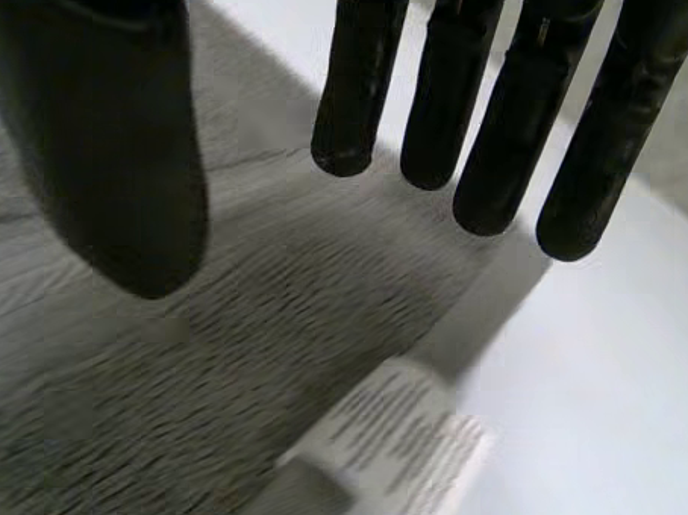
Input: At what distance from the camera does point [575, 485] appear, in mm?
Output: It's roughly 199 mm from the lens.
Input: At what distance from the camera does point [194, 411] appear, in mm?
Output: It's roughly 144 mm from the lens.
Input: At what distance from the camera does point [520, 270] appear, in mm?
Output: It's roughly 281 mm from the lens.
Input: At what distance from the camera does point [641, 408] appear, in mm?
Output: It's roughly 258 mm from the lens.
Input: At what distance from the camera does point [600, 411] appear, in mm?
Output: It's roughly 238 mm from the lens.
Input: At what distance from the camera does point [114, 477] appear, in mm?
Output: It's roughly 124 mm from the lens.
